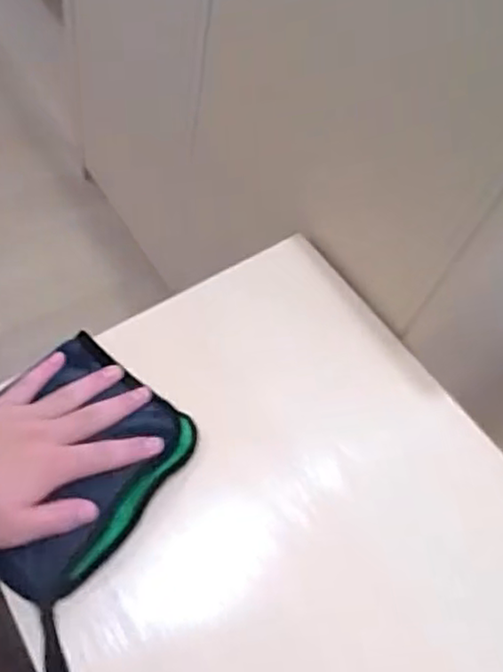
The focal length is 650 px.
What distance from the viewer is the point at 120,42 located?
1.28m

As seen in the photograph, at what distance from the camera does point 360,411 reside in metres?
0.62

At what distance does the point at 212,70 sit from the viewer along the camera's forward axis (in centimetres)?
117.9

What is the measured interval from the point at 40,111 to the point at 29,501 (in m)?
1.09

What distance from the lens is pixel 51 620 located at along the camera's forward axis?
18.86 inches

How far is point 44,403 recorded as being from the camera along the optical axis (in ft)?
1.76

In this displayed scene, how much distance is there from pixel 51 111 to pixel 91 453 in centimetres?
104.9

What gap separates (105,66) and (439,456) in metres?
1.09

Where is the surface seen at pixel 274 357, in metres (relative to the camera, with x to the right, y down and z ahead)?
(0.019, 0.016, 0.638)

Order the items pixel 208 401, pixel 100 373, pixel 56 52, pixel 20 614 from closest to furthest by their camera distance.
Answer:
1. pixel 20 614
2. pixel 100 373
3. pixel 208 401
4. pixel 56 52

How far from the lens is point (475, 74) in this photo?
100.2 centimetres

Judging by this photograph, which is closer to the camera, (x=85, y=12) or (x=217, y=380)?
(x=217, y=380)

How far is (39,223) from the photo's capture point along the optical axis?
130.2 centimetres

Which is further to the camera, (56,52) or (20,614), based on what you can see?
(56,52)

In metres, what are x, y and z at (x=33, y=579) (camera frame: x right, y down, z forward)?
(-0.161, 0.173, 0.487)

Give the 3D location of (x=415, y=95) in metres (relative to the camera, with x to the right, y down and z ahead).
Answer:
(0.272, -0.409, 1.081)

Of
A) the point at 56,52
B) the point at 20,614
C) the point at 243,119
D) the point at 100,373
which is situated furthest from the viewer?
the point at 56,52

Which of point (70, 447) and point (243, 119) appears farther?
point (243, 119)

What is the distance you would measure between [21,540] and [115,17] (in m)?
1.11

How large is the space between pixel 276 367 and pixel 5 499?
0.27 meters

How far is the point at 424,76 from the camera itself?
1050 millimetres

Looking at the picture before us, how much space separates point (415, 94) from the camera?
42.38 inches

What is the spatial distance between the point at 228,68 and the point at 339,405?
78.2 cm
